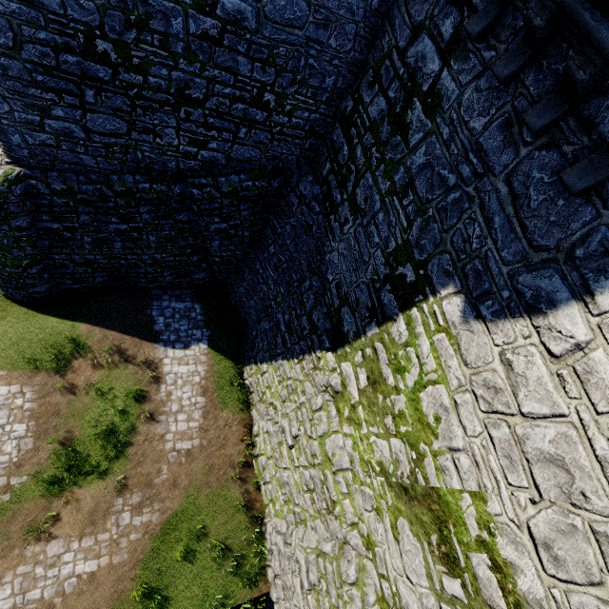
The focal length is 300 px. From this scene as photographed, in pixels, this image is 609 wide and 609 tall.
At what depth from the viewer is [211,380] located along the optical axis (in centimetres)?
1234

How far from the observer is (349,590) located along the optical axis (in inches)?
296

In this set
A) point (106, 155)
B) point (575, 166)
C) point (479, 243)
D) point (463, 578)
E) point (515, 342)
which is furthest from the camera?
point (106, 155)

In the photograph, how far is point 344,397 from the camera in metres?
8.27

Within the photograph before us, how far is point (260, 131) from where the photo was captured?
8.53 metres

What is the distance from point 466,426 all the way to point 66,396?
12387 millimetres

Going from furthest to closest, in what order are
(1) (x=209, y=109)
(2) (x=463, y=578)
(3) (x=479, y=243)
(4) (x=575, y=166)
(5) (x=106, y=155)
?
(5) (x=106, y=155) → (1) (x=209, y=109) → (2) (x=463, y=578) → (3) (x=479, y=243) → (4) (x=575, y=166)

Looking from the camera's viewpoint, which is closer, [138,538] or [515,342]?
[515,342]

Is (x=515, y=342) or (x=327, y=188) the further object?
(x=327, y=188)

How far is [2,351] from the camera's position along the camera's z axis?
10.5 meters

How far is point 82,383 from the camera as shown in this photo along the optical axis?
10922 millimetres

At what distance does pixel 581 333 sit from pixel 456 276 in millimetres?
1874

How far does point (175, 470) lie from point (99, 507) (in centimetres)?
230

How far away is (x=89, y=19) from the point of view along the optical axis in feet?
18.8

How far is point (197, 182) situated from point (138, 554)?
38.4 ft

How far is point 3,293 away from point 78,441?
6076mm

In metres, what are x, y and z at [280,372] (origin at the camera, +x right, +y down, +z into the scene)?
(-0.86, 2.41, 10.80)

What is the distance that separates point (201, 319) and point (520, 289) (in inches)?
460

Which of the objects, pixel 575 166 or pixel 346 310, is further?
pixel 346 310

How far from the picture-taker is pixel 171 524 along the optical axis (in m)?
10.1

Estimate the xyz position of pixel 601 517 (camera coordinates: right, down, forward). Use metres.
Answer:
(3.41, 2.44, 3.49)

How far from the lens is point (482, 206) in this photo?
15.4 feet

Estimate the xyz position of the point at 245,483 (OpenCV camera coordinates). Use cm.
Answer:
(-218, 657, 1115)
